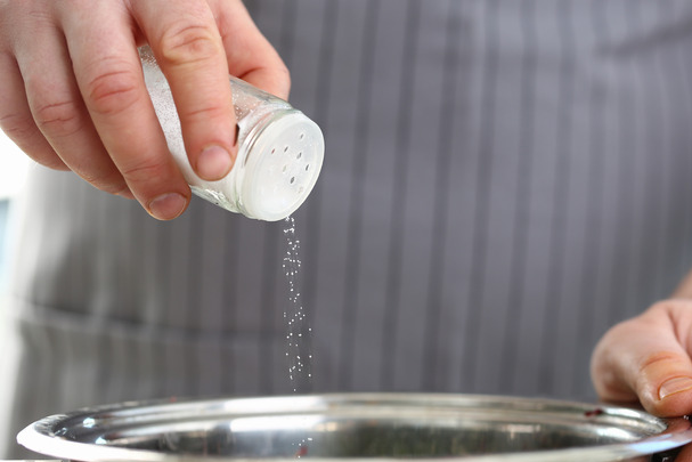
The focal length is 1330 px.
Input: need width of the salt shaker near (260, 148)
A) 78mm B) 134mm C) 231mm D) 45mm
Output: D
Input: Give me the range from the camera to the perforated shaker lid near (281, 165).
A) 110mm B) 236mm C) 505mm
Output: C
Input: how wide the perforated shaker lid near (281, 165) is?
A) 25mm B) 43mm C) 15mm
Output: B
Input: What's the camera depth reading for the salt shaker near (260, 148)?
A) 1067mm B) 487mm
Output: B
